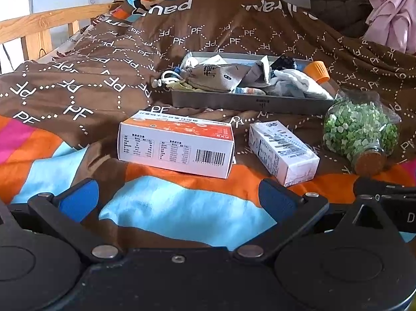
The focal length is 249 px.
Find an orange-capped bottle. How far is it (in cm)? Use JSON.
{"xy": [317, 71], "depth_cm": 41.7}
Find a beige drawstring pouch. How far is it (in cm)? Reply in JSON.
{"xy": [211, 78], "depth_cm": 45.9}
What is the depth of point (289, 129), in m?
0.386
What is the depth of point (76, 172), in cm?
23.4
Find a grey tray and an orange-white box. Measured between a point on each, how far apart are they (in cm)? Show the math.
Grey tray: pixel (249, 102), depth ≈ 43.0 cm
Orange-white box: pixel (176, 144), depth ≈ 26.5 cm
Gap across the image ≈ 14.1 cm
Depth gap = 43.0 - 26.5 = 16.5 cm
Total distance = sqrt(gap across the image^2 + depth gap^2) = sqrt(14.1^2 + 16.5^2) = 21.7 cm
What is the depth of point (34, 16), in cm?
55.1
